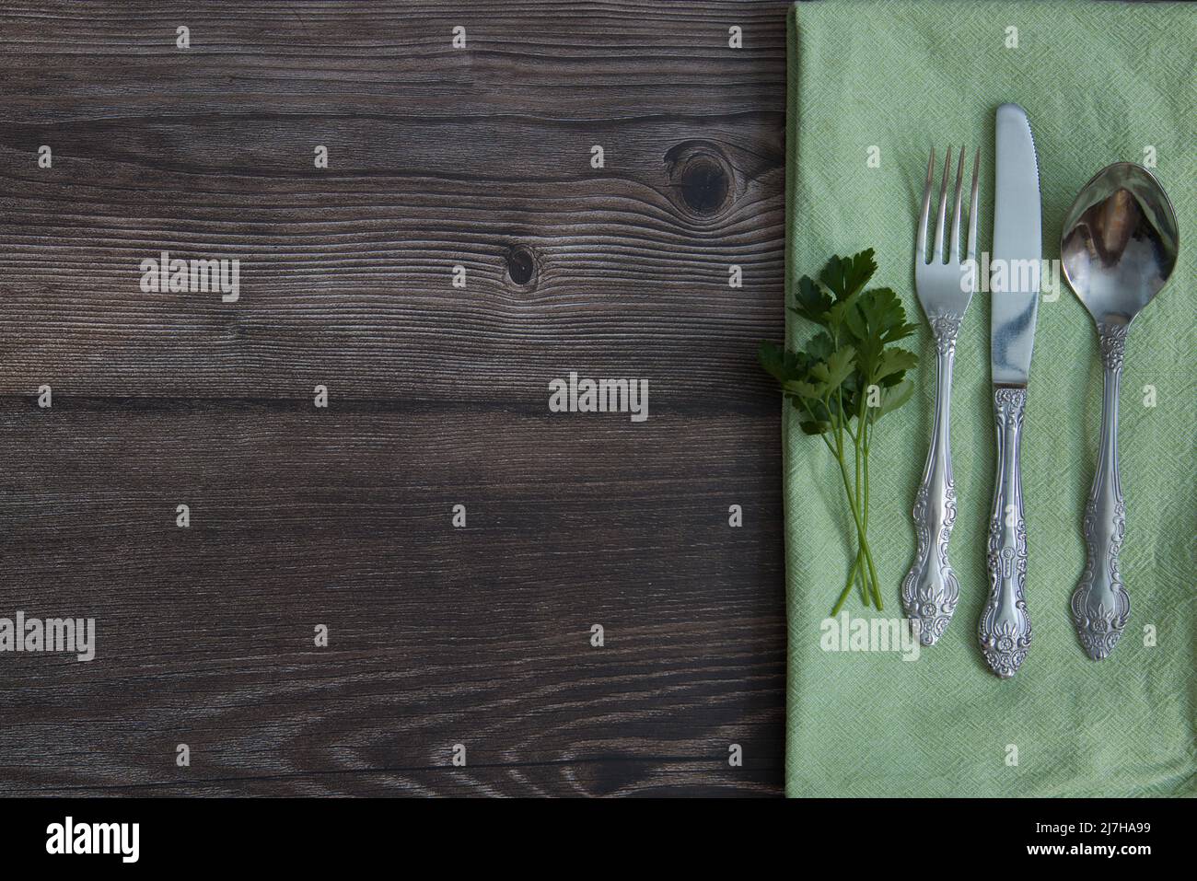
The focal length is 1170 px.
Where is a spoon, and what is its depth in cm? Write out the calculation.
Position in the image: (1113, 298)
Endpoints: (1096, 657), (1124, 162)
Span in the image = √((1124 − 1096)² + (657 − 162)²) = 496 px
True span ≈ 19.9 cm
Distance from the camera = focal length × true span ÷ span in the image = 1170 × 19.9 ÷ 496 = 46.9 cm
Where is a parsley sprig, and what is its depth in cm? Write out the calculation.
Position in the image: (849, 381)
Endpoints: (842, 259), (866, 603)
Span in the image = √((866 − 842)² + (603 − 259)²) = 345 px
True span ≈ 13.7 cm
Distance from the camera = focal length × true span ÷ span in the image = 1170 × 13.7 ÷ 345 = 46.5 cm
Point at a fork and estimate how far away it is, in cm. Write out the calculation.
Position in the image: (945, 327)
Endpoints: (926, 643), (948, 147)
Span in the image = √((948 − 926)² + (643 − 147)²) = 496 px
True span ≈ 19.9 cm
Distance from the camera = focal length × true span ÷ span in the image = 1170 × 19.9 ÷ 496 = 46.9 cm
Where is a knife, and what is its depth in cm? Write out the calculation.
Position in the image: (1012, 382)
Endpoints: (1006, 674), (1016, 104)
Span in the image = √((1016 − 1006)² + (674 − 104)²) = 570 px
True span ≈ 22.9 cm
Distance from the camera = focal length × true span ÷ span in the image = 1170 × 22.9 ÷ 570 = 47.0 cm
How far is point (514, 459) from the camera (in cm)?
48.4
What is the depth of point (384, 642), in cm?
48.2
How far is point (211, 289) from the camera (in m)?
0.485
